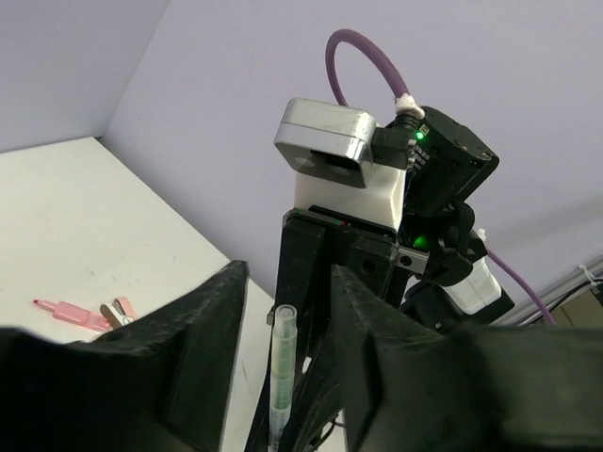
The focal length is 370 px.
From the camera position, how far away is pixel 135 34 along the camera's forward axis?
2.512ft

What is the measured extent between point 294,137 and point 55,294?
593mm

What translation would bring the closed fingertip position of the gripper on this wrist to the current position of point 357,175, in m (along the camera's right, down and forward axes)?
(0.032, -0.041, 0.021)

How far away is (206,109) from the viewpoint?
0.839 meters

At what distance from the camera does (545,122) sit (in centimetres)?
66.0

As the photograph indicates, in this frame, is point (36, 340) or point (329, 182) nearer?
point (36, 340)

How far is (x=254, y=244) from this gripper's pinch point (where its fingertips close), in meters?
0.790

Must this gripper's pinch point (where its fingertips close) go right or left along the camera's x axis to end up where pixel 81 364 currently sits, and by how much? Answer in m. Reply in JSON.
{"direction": "left", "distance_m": 0.020}

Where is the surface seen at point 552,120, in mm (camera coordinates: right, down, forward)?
(450, -196, 656)

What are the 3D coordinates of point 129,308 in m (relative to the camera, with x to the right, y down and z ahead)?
(-0.294, 0.135, 0.629)

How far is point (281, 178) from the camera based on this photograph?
84.9cm

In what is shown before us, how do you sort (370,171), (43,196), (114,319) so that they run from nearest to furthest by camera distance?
(370,171) < (114,319) < (43,196)

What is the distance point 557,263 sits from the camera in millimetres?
743

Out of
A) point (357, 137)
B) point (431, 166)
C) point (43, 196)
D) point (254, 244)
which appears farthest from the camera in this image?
point (254, 244)

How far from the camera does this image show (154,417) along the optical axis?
0.062 m

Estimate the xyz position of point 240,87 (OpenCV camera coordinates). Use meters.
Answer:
(-0.132, -0.308, 0.799)

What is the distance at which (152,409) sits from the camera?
60 millimetres

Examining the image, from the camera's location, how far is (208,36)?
2.554ft

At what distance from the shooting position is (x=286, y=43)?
74.1 centimetres

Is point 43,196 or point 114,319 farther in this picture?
point 43,196

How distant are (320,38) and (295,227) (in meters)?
0.650

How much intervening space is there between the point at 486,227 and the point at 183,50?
75.0 cm

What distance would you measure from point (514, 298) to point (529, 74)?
43.1 centimetres

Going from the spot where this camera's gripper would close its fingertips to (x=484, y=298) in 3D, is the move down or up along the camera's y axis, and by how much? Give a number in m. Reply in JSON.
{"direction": "down", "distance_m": 0.070}

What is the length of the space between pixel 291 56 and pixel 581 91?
0.529 m

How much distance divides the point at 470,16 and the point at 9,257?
0.864m

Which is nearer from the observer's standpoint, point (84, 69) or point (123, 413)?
point (123, 413)
